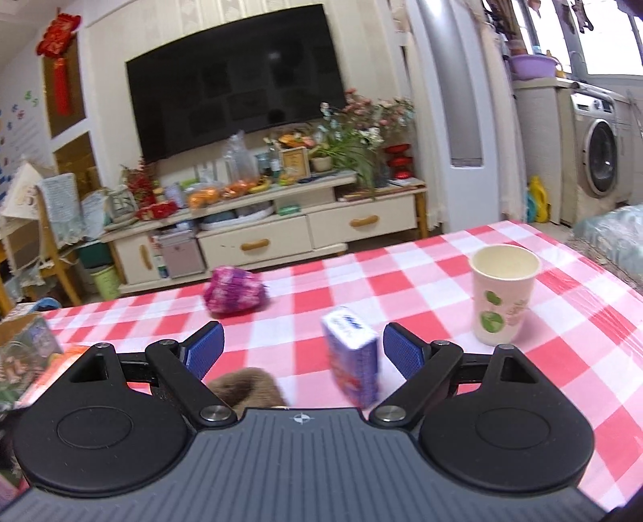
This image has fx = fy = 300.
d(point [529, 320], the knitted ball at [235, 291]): 0.371m
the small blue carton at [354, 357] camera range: 0.190m
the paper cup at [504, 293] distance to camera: 0.225m
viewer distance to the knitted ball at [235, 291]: 0.401m
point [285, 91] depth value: 1.426m
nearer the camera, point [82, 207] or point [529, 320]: point [529, 320]
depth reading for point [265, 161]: 1.525m
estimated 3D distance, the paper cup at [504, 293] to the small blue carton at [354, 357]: 0.153m
